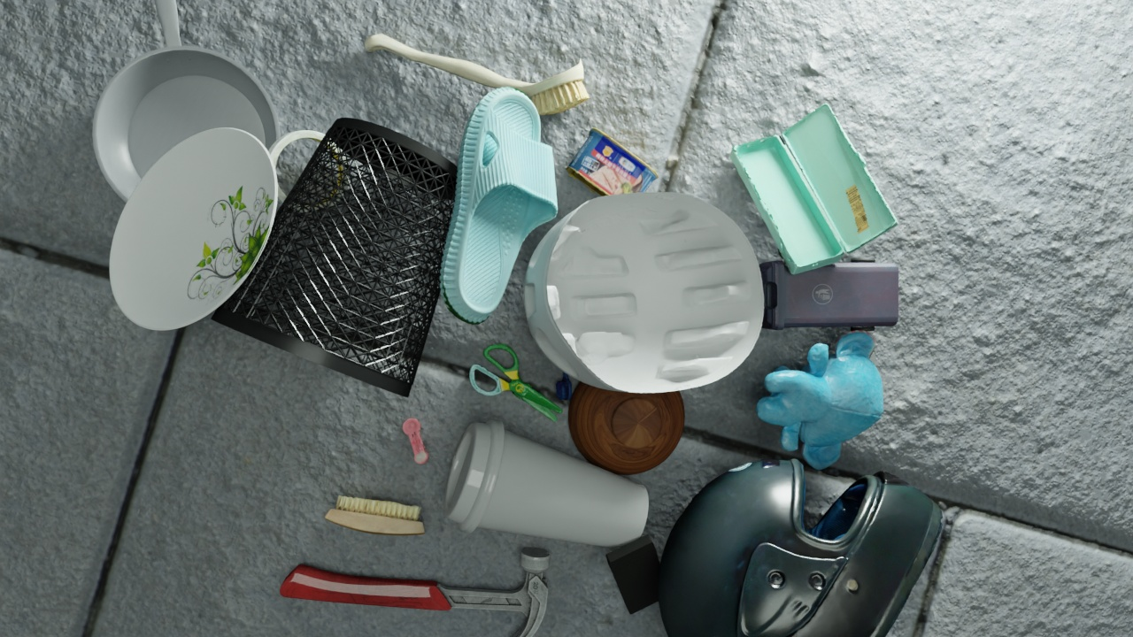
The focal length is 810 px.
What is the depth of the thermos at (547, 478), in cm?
95.5
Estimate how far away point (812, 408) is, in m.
0.94
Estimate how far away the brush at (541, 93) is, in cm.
96.3
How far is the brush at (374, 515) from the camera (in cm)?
96.3
